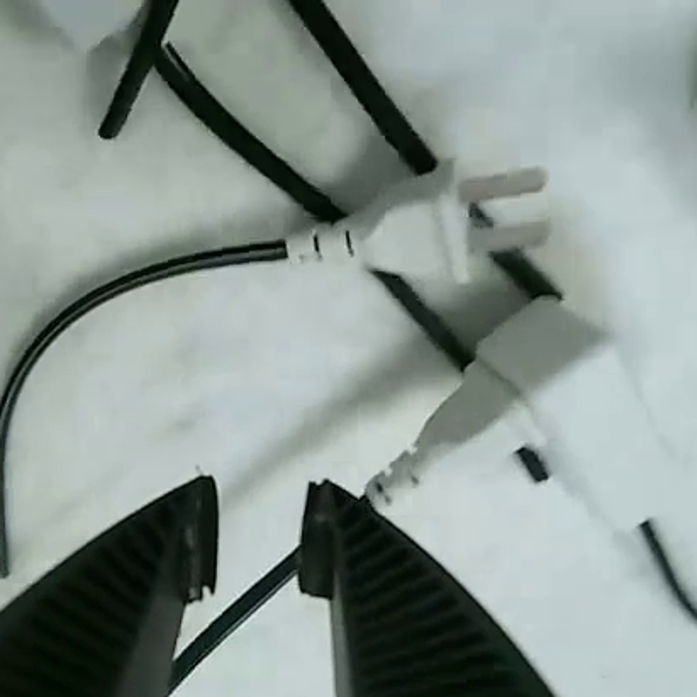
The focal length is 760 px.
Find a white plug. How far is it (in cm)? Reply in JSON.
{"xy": [416, 233], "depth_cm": 15.8}
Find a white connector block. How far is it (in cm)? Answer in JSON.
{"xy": [545, 385], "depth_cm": 15.5}
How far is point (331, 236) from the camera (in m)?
0.165
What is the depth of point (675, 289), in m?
0.179
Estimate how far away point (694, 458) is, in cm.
19.7
